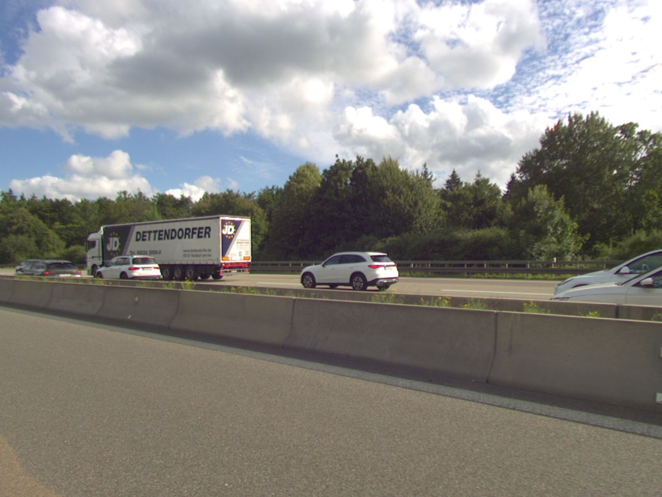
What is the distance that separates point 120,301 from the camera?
12.2 m

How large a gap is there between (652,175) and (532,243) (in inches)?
773

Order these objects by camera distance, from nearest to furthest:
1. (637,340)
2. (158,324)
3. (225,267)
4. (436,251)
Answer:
(637,340) → (158,324) → (225,267) → (436,251)

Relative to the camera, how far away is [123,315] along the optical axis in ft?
38.7

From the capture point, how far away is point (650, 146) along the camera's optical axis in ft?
148

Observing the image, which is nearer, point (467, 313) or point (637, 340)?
point (637, 340)

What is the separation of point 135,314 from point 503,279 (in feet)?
74.8

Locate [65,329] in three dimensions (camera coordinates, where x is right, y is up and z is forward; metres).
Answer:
(-5.75, -1.71, 10.88)

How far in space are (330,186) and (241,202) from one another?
862 inches

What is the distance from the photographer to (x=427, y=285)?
84.2 feet

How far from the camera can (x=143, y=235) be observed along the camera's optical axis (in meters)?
35.2

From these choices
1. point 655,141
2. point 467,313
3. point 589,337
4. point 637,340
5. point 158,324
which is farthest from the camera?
point 655,141

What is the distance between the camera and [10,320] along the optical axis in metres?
12.9

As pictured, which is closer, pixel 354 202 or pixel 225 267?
pixel 225 267

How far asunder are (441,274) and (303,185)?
25.9 m

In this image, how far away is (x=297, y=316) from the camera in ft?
26.3

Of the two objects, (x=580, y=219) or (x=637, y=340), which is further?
(x=580, y=219)

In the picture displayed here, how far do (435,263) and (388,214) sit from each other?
43.1 feet

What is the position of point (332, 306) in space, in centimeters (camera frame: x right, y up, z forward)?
(2, -86, 758)

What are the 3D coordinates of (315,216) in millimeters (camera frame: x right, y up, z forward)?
(-1432, 2972, 48056)

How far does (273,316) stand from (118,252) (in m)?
32.4

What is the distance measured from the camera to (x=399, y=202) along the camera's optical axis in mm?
42674

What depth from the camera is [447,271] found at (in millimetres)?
31585
